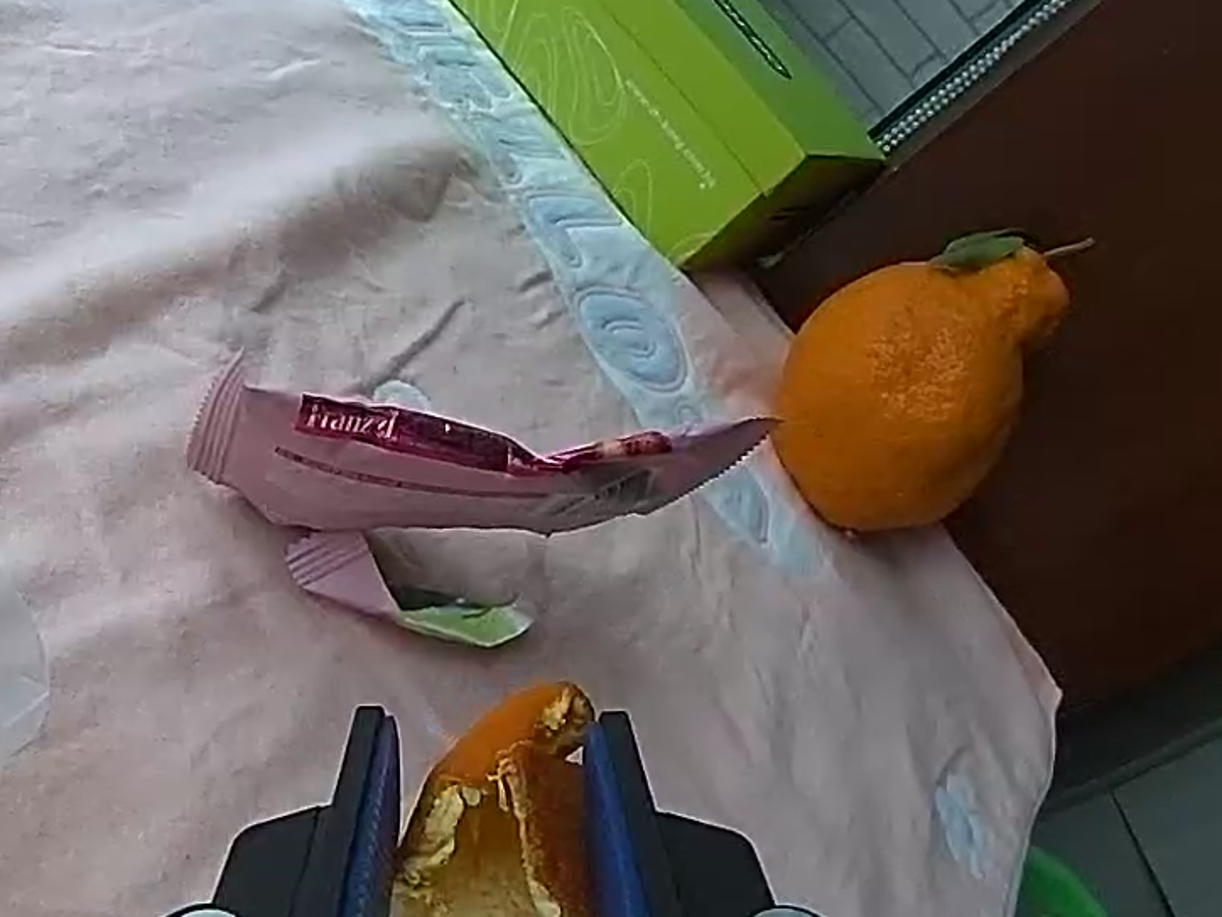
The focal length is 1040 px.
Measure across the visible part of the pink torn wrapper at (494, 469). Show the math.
Real size ≈ 12.0 cm
Endpoints: (190, 436), (690, 491)
Size in pixels = √((690 − 190)² + (491 − 436)²) = 503 px
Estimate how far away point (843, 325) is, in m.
0.411
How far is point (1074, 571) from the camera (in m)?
0.478
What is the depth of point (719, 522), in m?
0.387
